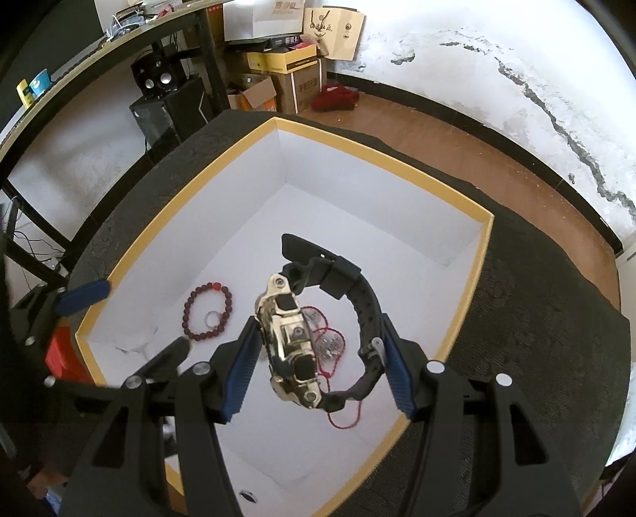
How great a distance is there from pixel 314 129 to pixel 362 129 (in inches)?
41.32

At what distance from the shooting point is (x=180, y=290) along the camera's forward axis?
244 mm

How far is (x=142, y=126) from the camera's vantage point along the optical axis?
78.5 cm

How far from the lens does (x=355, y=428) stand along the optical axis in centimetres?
18.8

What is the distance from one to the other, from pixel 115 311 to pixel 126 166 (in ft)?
3.96

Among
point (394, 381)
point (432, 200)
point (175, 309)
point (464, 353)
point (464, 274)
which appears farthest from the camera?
point (175, 309)

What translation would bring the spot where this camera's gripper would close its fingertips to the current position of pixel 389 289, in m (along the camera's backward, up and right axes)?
(-0.118, 0.006, 0.072)

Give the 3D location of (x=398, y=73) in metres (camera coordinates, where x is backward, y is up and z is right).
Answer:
(-1.045, 1.085, 0.457)

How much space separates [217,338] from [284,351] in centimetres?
18.0

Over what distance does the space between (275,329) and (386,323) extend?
0.155ft

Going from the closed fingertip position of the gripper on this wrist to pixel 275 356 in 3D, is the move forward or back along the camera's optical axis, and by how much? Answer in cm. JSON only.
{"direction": "back", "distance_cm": 4.2}

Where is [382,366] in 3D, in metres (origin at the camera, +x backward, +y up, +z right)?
(-0.090, -0.043, 0.026)

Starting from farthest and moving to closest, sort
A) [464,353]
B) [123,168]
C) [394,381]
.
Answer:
1. [123,168]
2. [464,353]
3. [394,381]

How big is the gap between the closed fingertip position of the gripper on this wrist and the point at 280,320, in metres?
0.04

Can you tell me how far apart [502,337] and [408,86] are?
1.44 meters

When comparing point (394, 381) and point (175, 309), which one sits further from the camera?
point (175, 309)

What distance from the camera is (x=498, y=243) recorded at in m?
0.27

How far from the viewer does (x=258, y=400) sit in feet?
0.67

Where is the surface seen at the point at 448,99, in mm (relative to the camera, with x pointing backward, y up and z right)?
(-1007, 913, 729)

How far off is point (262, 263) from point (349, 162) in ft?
0.46

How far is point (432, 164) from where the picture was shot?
3.179 ft

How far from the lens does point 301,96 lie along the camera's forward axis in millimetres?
1088

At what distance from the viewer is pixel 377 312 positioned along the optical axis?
102 mm

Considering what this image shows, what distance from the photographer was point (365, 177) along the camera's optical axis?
226mm

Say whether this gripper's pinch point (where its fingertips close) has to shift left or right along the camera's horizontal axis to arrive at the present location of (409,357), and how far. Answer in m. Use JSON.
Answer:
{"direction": "right", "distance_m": 0.032}

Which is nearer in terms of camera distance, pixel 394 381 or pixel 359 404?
pixel 394 381

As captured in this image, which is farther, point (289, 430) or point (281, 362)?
point (289, 430)
